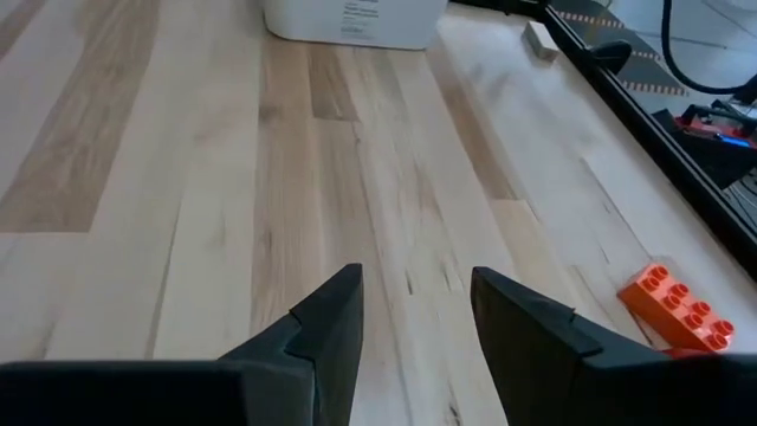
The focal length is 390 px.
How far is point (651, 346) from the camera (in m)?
0.26
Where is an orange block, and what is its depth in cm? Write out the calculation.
Pixel: (658, 297)
Edges: (660, 334), (693, 295)
Size in pixels = √((693 - 660)² + (334 - 295)²) = 51 px
Real size ≈ 3.7 cm
Depth = focal length × real size / size in pixels = 390 × 3.7 / 51 = 28.3 cm
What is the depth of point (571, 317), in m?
0.07
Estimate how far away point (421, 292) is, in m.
0.24
